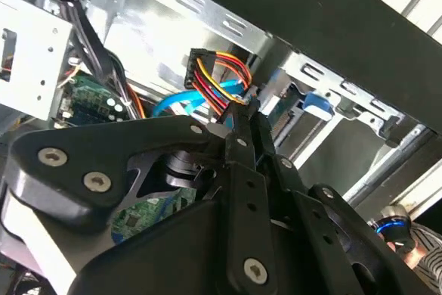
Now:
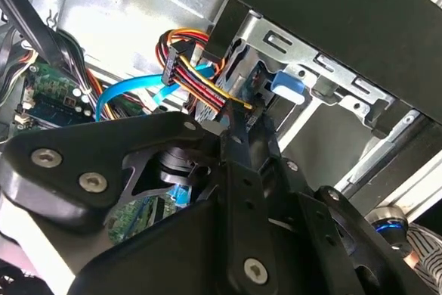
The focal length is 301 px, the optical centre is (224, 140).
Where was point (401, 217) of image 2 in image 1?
[404, 215]
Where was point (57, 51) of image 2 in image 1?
[111, 70]
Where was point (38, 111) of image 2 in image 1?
[76, 119]
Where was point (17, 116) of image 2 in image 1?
[56, 124]
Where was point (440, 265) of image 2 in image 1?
[440, 262]
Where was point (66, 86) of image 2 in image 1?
[101, 96]
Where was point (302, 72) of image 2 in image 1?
[328, 93]
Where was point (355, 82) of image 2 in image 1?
[373, 102]
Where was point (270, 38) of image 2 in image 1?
[305, 69]
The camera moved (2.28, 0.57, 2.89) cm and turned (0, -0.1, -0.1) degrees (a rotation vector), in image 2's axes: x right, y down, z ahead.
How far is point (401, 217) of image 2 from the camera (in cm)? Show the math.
Same point in image 1: (404, 215)
Lens distortion: small
With the camera's turn undone = (404, 215) rotated by (0, 0.1, 0.1) degrees = (405, 215)
Disparity in x = 405 − 401 = 4 px, too small to triangulate
Estimated depth ≈ 42.2 cm
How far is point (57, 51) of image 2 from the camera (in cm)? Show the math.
Same point in image 1: (111, 70)
Lens distortion: small
With the camera's turn undone = (111, 70) rotated by (0, 0.1, 0.1) degrees = (112, 70)
Disparity in x = 112 − 57 = 55 px
Pixels from centre = 112 − 224 = -112 px
Depth = (focal length × move right − pixels from centre × move ahead) ÷ disparity = (301 × 2.28 − (-112) × 2.89) ÷ 55 = (686.28 − (-323.68)) ÷ 55 = 1009.96 ÷ 55 = 18.4 cm
